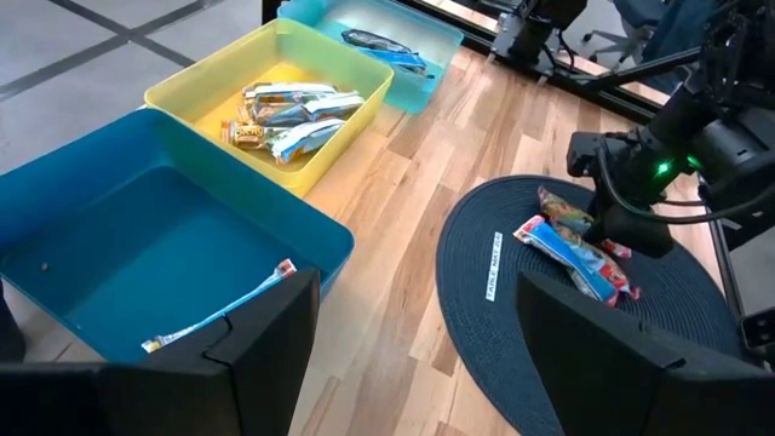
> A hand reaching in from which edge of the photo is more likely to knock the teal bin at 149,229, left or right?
left
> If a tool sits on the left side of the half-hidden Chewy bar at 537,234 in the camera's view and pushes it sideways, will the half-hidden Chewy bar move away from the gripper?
yes
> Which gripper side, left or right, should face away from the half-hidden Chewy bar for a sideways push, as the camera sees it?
left
